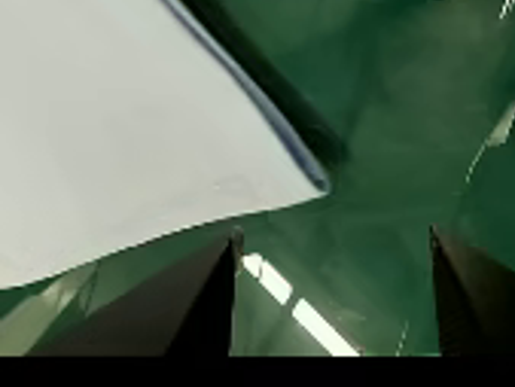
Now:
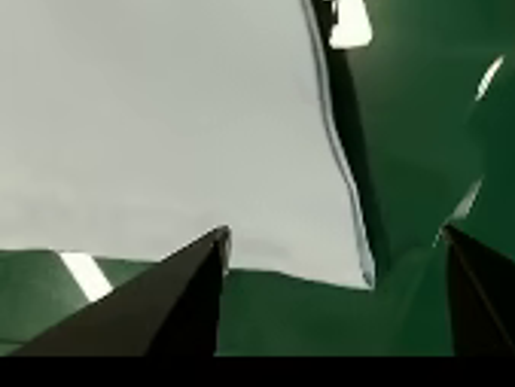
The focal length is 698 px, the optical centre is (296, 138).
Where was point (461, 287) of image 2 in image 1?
on the gripper
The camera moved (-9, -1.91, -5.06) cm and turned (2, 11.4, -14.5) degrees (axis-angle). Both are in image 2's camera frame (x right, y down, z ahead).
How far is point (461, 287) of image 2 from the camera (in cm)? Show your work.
In image 1: it moves with the camera, so can't triangulate
Depth by eye ≈ 14.6 cm
